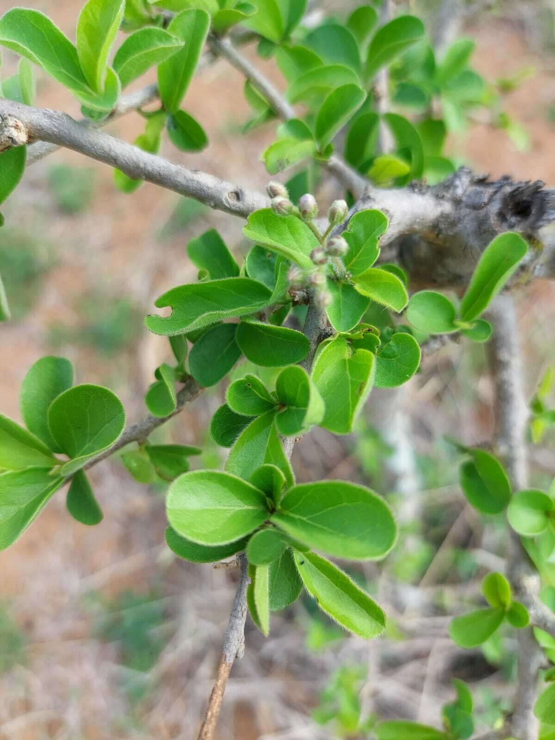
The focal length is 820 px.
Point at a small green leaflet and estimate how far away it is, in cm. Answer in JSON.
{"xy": [208, 303], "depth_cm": 19.7}
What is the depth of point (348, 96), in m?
0.230
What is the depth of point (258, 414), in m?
0.187
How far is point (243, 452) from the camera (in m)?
0.182
